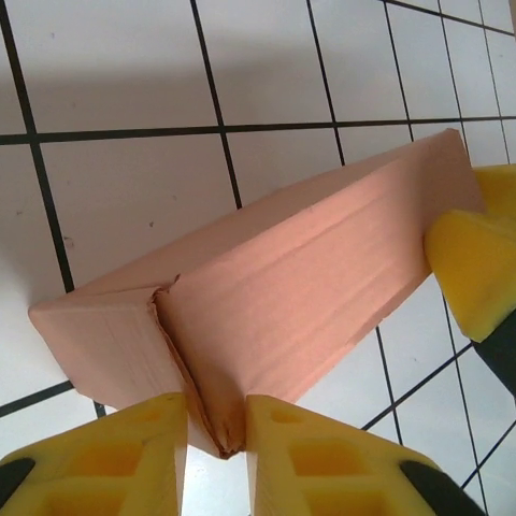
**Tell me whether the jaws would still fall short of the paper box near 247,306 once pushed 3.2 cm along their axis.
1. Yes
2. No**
2.

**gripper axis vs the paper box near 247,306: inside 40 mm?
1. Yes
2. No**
1.

